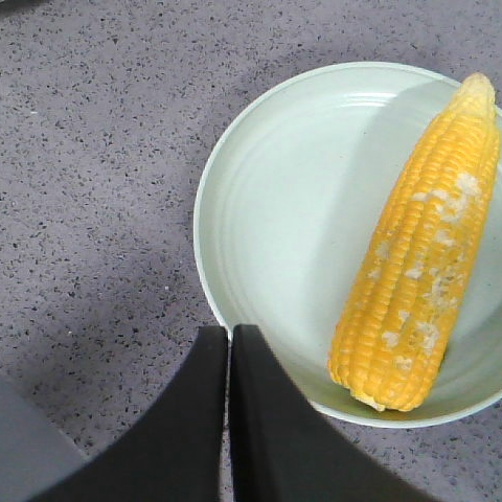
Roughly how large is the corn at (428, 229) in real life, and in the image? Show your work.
True size: about 16.9 cm
Edges: (368, 403), (482, 75)
Size in pixels = sqrt((482 - 368)^2 + (403 - 75)^2) = 347 px
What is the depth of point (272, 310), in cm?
26.9
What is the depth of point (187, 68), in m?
0.32
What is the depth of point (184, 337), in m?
0.28
